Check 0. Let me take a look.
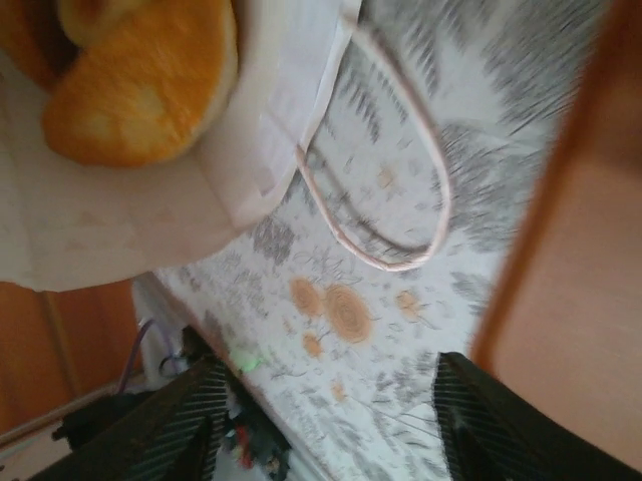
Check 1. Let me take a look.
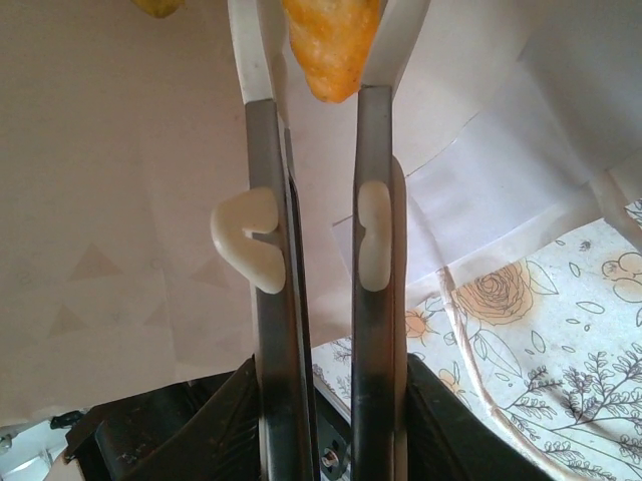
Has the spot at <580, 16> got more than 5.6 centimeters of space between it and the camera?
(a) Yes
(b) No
a
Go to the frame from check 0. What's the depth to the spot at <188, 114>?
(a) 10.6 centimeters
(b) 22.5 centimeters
b
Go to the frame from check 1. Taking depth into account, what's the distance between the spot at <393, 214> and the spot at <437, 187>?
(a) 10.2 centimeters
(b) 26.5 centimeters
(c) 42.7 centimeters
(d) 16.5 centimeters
a
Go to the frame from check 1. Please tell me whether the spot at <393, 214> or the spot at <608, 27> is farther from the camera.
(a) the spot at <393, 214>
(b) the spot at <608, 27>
b
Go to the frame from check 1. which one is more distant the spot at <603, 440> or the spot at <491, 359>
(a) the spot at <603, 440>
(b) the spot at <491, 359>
b
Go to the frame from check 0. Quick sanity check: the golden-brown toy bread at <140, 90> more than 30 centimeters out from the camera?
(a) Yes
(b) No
b
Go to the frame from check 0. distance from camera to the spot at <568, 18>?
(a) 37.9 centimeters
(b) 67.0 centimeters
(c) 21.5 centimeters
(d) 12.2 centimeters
d
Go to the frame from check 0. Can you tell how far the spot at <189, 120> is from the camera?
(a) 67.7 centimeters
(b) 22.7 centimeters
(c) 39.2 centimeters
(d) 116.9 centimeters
b
